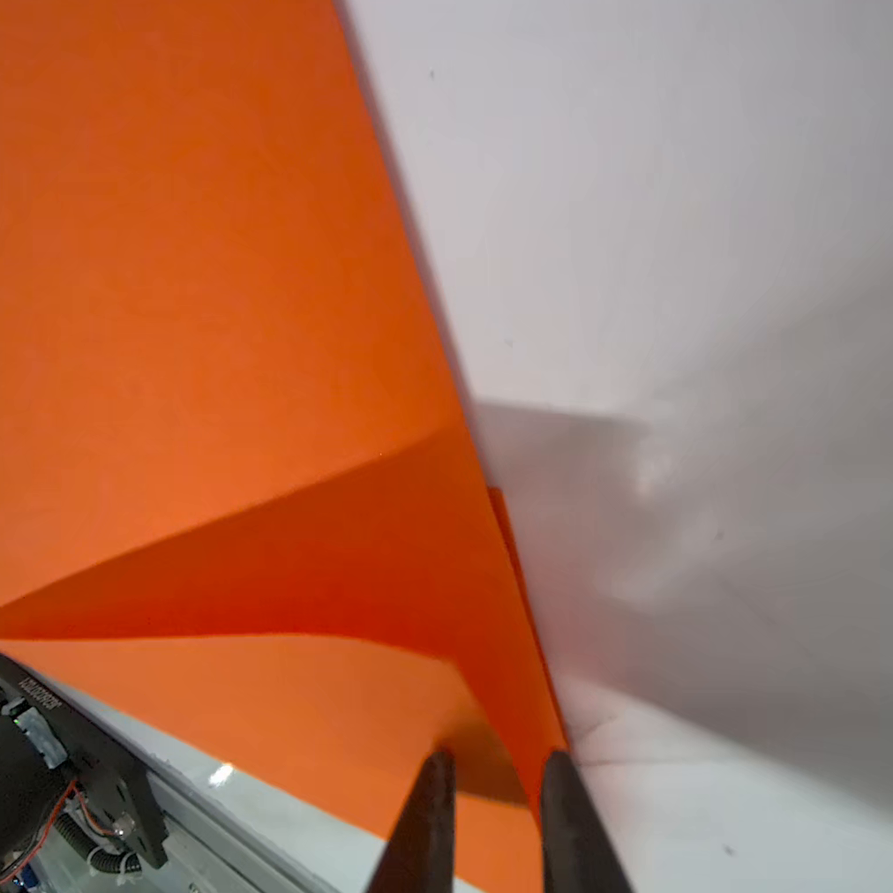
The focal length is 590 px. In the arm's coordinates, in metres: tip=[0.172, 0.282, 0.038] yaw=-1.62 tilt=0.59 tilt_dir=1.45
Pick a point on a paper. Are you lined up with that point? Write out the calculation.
Paper: at (123, 314)
Spot straight below the gripper: (550, 692)
Error right in the picture ≈ -0.074 m
Error up in the picture ≈ 0.062 m
Picture right, in the arm's axes = (cos(yaw), sin(yaw)) = (cos(-1.62), sin(-1.62)) = (-0.049, -0.999)
Picture up, in the arm's axes = (-sin(yaw), cos(yaw)) = (0.999, -0.049)
Move = error right · picture right + error up · picture up = -0.074 · (-0.049, -0.999) + 0.062 · (0.999, -0.049) = (0.066, 0.071) m
Target = tip + move = (0.172, 0.282) + (0.066, 0.071) = (0.238, 0.353) m
Distance to move = √(0.066² + 0.071²) = 0.097 m
Lined up (within 0.02 m)? 0.097 ≥ 0.02, so no
